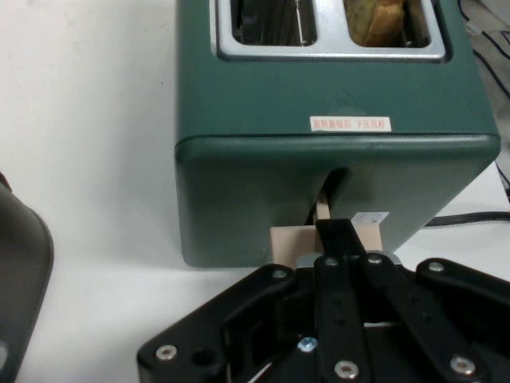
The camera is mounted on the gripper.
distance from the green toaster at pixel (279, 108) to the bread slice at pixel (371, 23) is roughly 3 in
